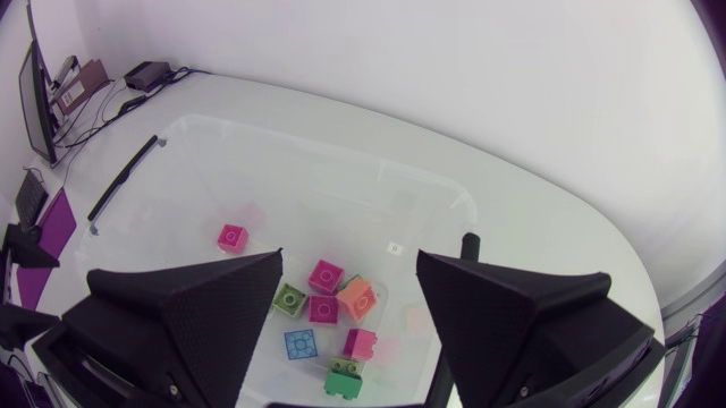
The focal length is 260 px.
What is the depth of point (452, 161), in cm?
43.4
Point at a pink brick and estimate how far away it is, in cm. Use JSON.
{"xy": [361, 340], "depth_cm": 22.8}
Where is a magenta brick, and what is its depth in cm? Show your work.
Position in the image: (326, 277)
Edge pixels: (312, 271), (337, 282)
Size in pixels = sqrt((337 - 312)**2 + (282 - 271)**2) = 27 px
True size ~ 3.1 cm
Distance from the camera = focal length * true size / size in pixels = 260 * 3.1 / 27 = 29.9 cm
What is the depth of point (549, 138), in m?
0.372
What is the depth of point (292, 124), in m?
0.480
